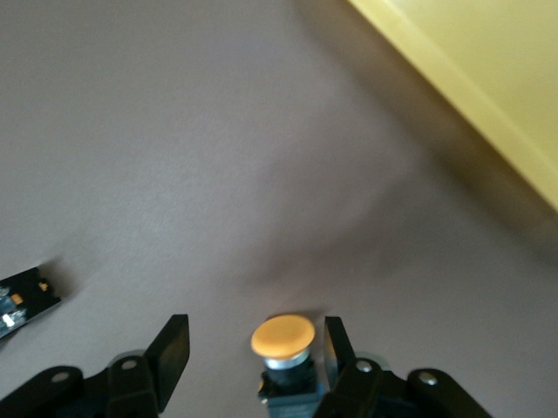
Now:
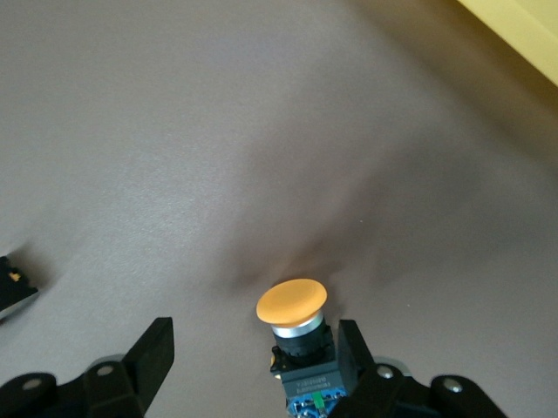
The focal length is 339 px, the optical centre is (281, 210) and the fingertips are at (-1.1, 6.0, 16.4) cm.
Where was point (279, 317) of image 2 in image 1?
[271, 350]
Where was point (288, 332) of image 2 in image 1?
[277, 364]
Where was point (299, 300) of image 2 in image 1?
[290, 336]
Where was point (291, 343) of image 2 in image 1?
[279, 373]
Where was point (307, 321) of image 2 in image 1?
[294, 356]
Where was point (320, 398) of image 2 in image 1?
out of view
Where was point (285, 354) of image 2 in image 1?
[273, 382]
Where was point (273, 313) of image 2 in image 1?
[266, 345]
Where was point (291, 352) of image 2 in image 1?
[278, 381]
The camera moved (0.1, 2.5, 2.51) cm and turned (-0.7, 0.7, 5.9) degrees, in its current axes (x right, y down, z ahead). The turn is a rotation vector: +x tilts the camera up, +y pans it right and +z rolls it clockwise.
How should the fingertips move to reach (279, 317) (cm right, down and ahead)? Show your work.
Match in image 1: (271, 350)
Lens distortion: small
Corrected for the turn = (271, 350) rotated by (0.7, -0.7, -5.9) degrees = (281, 346)
Disparity in y = 346 - 317 = 29 px
Pixels from centre = 346 - 210 = 136 px
Depth = (focal length * move down - pixels from centre * move ahead) / disparity = (339 * 2.5 - 136 * 2.51) / 29 = (847.5 - 341.36) / 29 = 506.14 / 29 = 17.5 cm
Right of the camera = (x - centre x) * depth / focal length = (279 - 281) * 17.5 / 339 = -0.1 cm
Down from the camera = (y - centre y) * depth / focal length = (317 - 210) * 17.5 / 339 = 5.5 cm
Offset = (right, down, depth) - fingertips = (-0.1, 5.5, 17.5) - (-1.1, 6.0, 16.4) = (1.0, -0.5, 1.1) cm
Would closing now pinch that exact spot? maybe
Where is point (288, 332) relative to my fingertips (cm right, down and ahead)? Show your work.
Match in image 1: (277, 364)
Lens distortion: small
Corrected for the turn = (277, 364) rotated by (0.7, -0.7, -5.9) degrees = (288, 359)
Disparity in y = 359 - 332 = 27 px
Pixels from centre = 359 - 210 = 149 px
Depth = (focal length * move down - pixels from centre * move ahead) / disparity = (339 * 2.5 - 149 * 2.51) / 27 = (847.5 - 373.99) / 27 = 473.51 / 27 = 17.5 cm
Right of the camera = (x - centre x) * depth / focal length = (288 - 281) * 17.5 / 339 = 0.4 cm
Down from the camera = (y - centre y) * depth / focal length = (332 - 210) * 17.5 / 339 = 6.3 cm
Offset = (right, down, depth) - fingertips = (0.4, 6.3, 17.5) - (-1.1, 6.0, 16.4) = (1.5, 0.3, 1.1) cm
Would closing now pinch that exact spot? maybe
